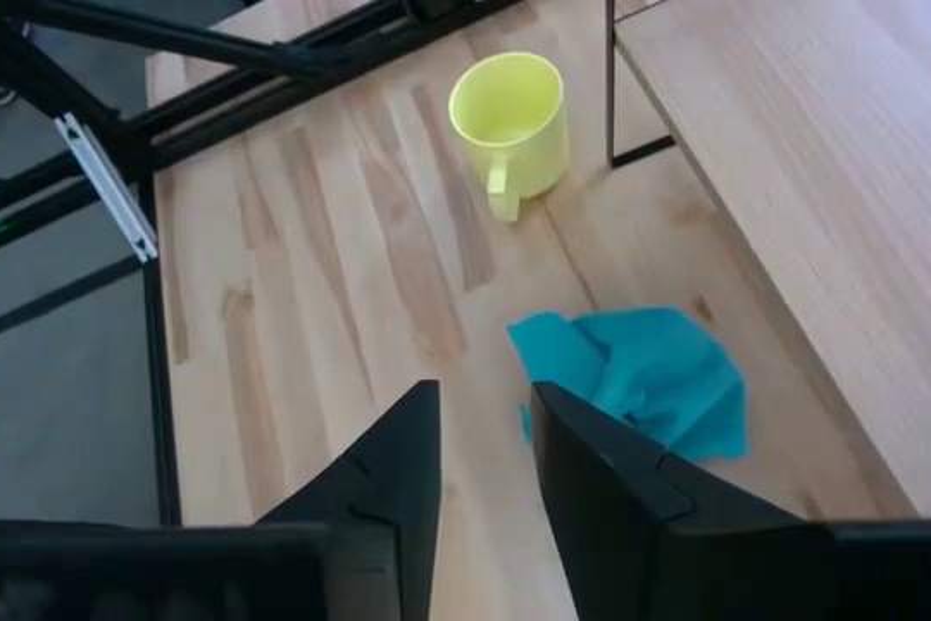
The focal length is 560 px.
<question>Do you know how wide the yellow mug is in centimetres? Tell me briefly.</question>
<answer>About 7.5 cm across.</answer>
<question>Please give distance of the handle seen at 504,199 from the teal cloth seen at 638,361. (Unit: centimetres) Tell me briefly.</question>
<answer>Around 16.3 cm, point to point.</answer>
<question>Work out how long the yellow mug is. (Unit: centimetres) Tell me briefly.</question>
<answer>Best guess, 11.2 cm.</answer>
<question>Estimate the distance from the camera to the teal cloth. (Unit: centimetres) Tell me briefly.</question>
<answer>About 34.3 cm from the camera.</answer>
